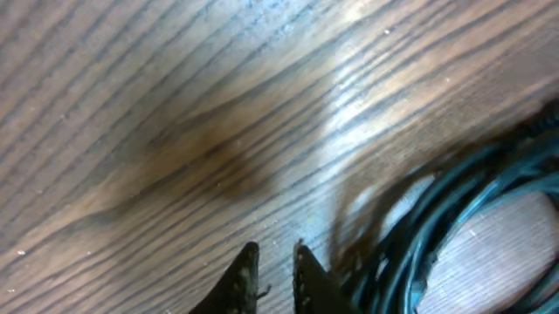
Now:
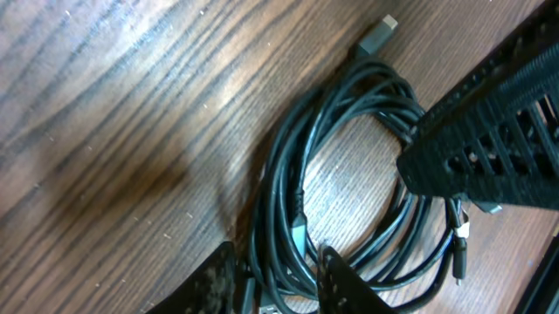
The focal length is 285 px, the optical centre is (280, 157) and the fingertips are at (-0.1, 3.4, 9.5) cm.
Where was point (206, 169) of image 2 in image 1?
[334, 194]
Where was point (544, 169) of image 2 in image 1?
out of view
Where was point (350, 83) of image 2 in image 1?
[544, 155]
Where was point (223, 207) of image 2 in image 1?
[336, 234]
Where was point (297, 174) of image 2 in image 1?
[437, 240]
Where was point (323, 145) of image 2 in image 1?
[477, 214]
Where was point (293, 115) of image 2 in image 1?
[457, 172]
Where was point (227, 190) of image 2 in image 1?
[346, 220]
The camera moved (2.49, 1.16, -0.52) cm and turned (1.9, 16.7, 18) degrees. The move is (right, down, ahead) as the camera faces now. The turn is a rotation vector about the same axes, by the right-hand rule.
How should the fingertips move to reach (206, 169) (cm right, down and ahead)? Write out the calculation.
Same point in image 1: (334, 194)
Lens distortion: small
With the camera's turn undone = (334, 194) rotated by (-1.9, -16.7, -18) degrees = (262, 197)
Parallax in x = 262 - 206 = 56 px
Pixels from centre = 262 - 280 = -18 px
Depth = (focal length * move right - pixels from centre * move ahead) / parallax = (285 * 2.49 - (-18) * (-0.52)) / 56 = (709.65 - 9.36) / 56 = 700.29 / 56 = 12.5 cm
Right of the camera = (x - centre x) * depth / focal length = (206 - 280) * 12.5 / 285 = -3.2 cm
Down from the camera = (y - centre y) * depth / focal length = (169 - 157) * 12.5 / 285 = 0.5 cm
Offset = (right, down, depth) - fingertips = (-3.2, 0.5, 12.5) - (-0.1, 3.4, 9.5) = (-3.1, -2.9, 3.0) cm
Between the fingers? no
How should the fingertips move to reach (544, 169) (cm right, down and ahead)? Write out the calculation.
Same point in image 1: out of view, so can't triangulate
Depth ≈ 7.8 cm
Right of the camera = (x - centre x) * depth / focal length = (544 - 280) * 7.8 / 285 = 7.2 cm
Down from the camera = (y - centre y) * depth / focal length = (169 - 157) * 7.8 / 285 = 0.3 cm
Offset = (right, down, depth) - fingertips = (7.2, 0.3, 7.8) - (-0.1, 3.4, 9.5) = (7.3, -3.1, -1.7) cm
Between the fingers? no
